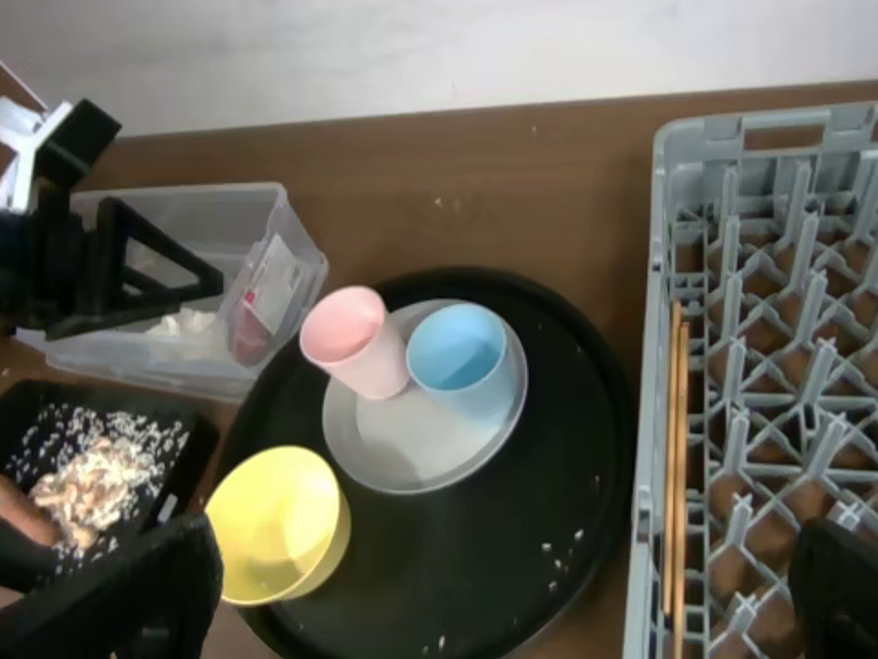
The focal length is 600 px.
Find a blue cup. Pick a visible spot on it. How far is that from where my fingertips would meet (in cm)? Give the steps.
Where the fingertips would meet: at (494, 546), depth ≈ 9.5 cm
Blue cup: at (458, 345), depth ≈ 48.0 cm
Ahead = object depth - fingertip depth = 48.0 - 9.5 = 38.5 cm
Right of the fingertips ≈ -3.0 cm
Down from the fingertips ≈ -2.1 cm
Total distance = sqrt(ahead^2 + right^2 + down^2) = sqrt(38.5^2 + (-3.0)^2 + (-2.1)^2) = 38.7 cm
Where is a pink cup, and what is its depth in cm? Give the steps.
Pixel: (352, 345)
Edge pixels: (327, 297), (378, 398)
Span in pixels = sqrt((378 - 327)^2 + (398 - 297)^2) = 113 px
Physical span ≈ 9.8 cm
Depth = focal length * physical span / span in pixels = 600 * 9.8 / 113 = 52.0 cm
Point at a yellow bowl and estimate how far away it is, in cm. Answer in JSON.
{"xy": [278, 515], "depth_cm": 49.8}
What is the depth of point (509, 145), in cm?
70.3
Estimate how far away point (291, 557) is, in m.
0.478
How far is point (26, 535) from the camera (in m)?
0.555
